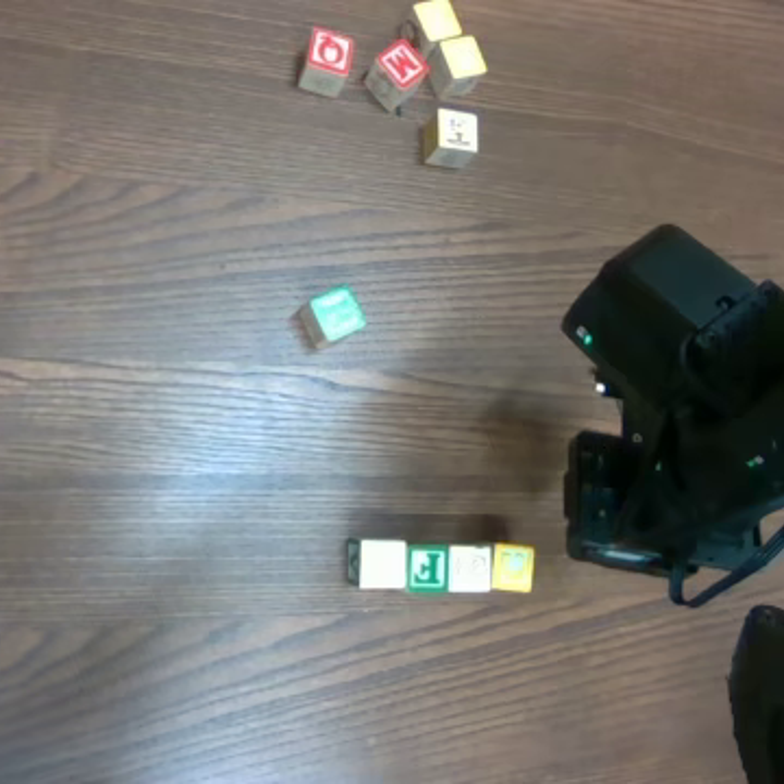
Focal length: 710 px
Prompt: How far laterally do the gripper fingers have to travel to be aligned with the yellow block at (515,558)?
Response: right 11.0cm

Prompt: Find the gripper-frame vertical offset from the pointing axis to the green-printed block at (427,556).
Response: down 22.3cm

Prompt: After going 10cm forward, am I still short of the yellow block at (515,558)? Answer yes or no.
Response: yes

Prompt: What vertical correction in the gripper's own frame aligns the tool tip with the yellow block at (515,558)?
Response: down 23.6cm

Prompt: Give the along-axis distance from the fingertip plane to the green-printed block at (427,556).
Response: approx. 29.3cm

